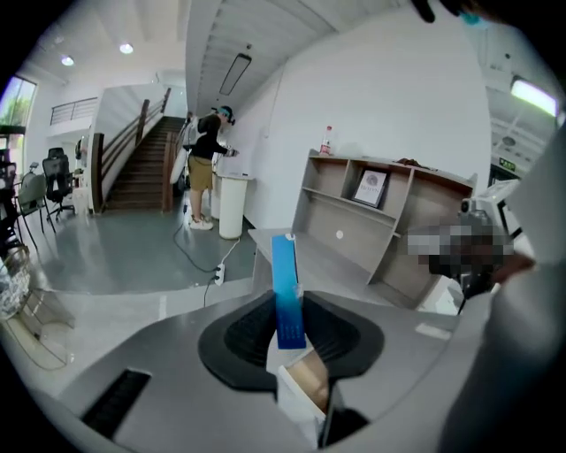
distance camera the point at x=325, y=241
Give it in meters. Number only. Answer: 0.93
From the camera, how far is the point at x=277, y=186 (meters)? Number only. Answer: 1.38
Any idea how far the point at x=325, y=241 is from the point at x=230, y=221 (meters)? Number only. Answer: 1.12
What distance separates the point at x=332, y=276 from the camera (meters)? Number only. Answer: 0.59
